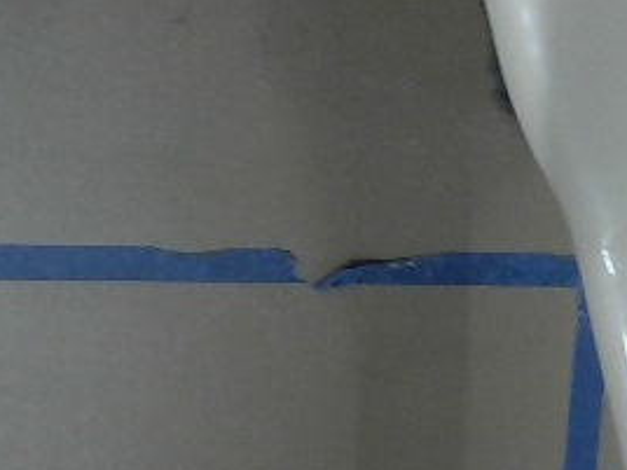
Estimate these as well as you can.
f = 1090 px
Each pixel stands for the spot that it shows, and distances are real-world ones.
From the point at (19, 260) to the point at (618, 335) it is 6.3 inches.
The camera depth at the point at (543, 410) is 12.3 inches.
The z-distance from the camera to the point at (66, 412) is 12.4 inches.
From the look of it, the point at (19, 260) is 11.8 inches from the camera.
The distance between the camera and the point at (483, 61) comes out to 11.0 inches.
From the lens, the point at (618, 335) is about 9.2 inches away.
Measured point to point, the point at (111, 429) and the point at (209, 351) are 1.4 inches apart.
